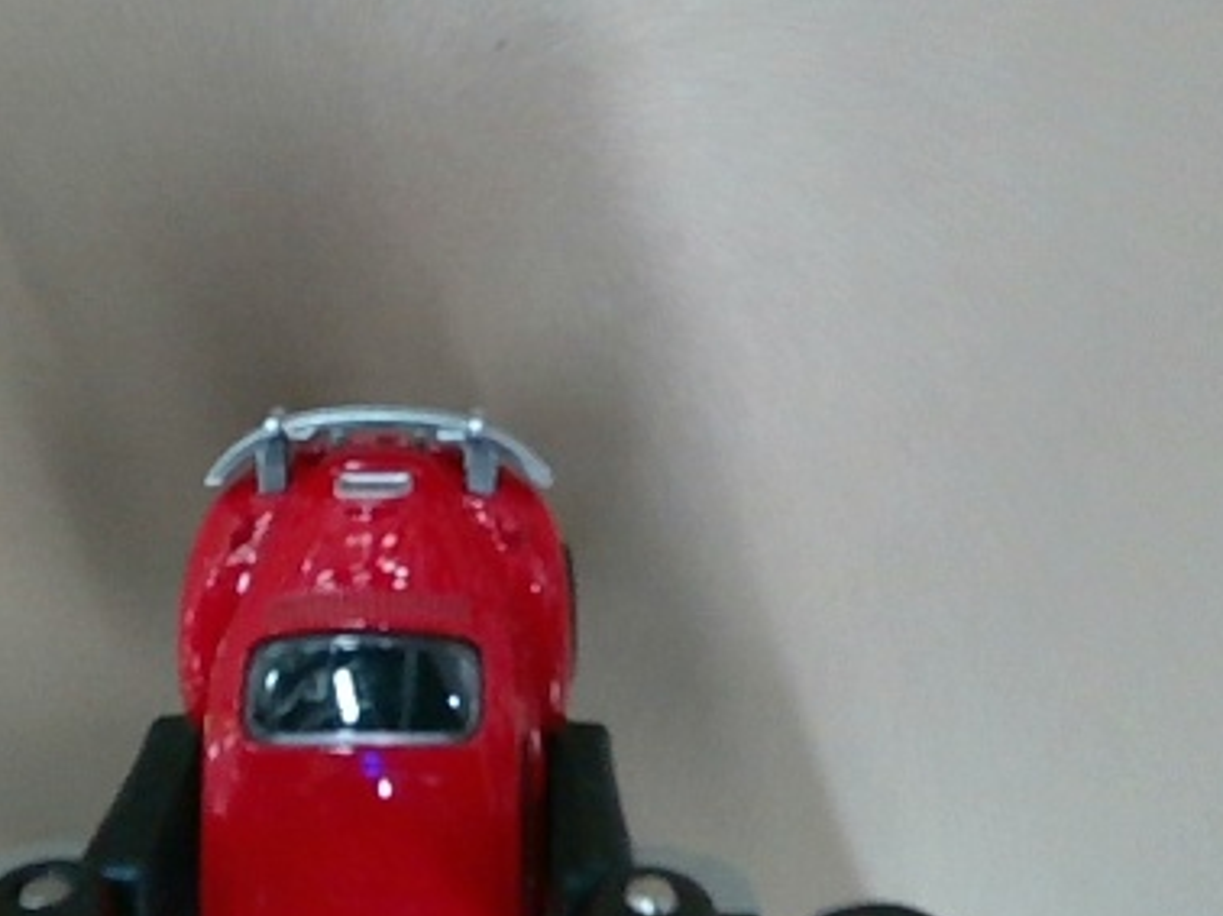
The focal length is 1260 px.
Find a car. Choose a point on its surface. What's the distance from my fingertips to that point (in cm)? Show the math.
Where the fingertips would meet: at (388, 797), depth: about 16.4 cm
Car: at (380, 603), depth: about 13.7 cm
Forward = object depth - fingertip depth = 13.7 - 16.4 = -2.7 cm
Right of the fingertips: about 0.1 cm
Down from the fingertips: about -3.1 cm
Total distance = sqrt(forward^2 + right^2 + down^2) = sqrt((-2.7)^2 + 0.1^2 + (-3.1)^2) = 4.1 cm
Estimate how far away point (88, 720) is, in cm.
22.7
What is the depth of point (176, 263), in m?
0.21
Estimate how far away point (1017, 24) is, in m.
0.20
